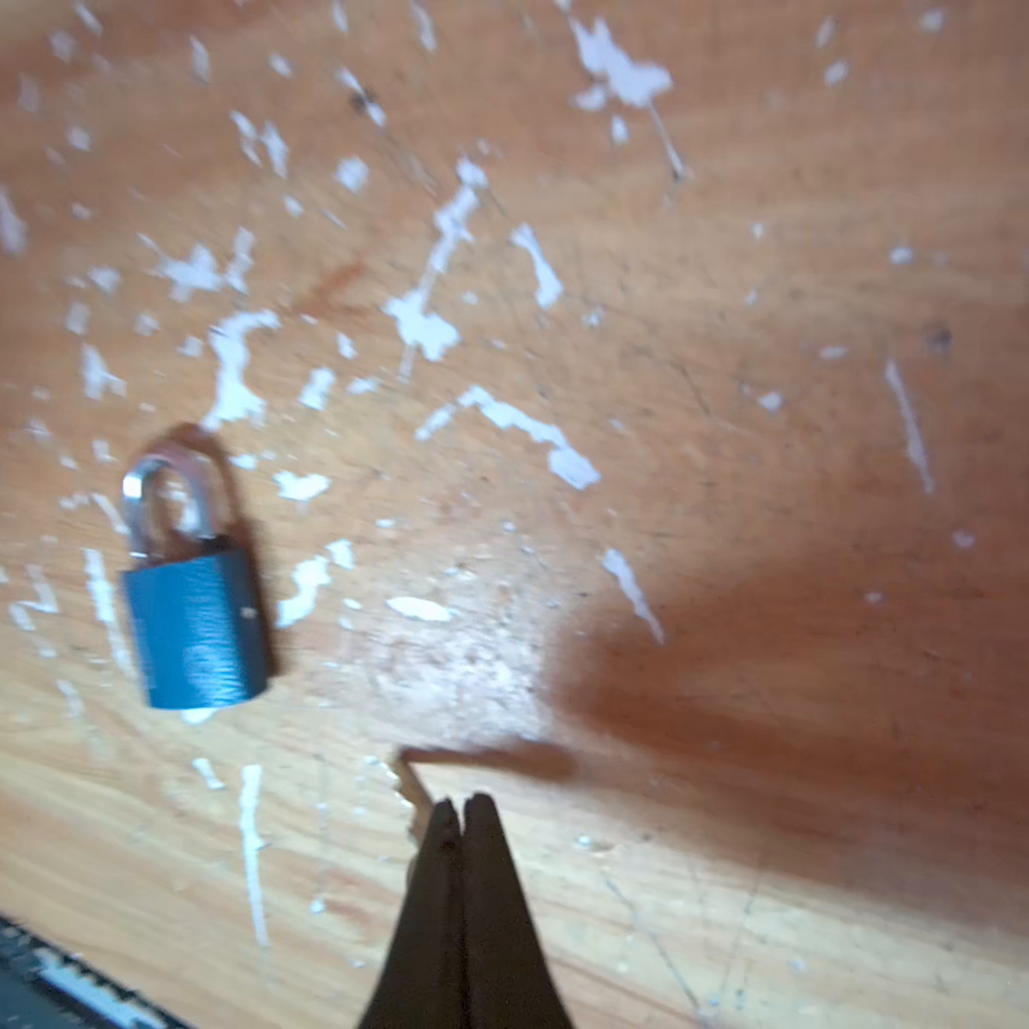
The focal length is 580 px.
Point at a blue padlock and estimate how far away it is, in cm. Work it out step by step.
Position in the image: (195, 605)
Edge pixels: (161, 442), (214, 707)
Size in pixels = √((214 - 161)² + (707 - 442)²) = 270 px
Real size ≈ 6.3 cm
Depth = focal length × real size / size in pixels = 580 × 6.3 / 270 = 13.5 cm
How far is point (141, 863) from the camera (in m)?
0.181
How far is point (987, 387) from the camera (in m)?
0.087
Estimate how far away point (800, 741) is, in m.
0.103
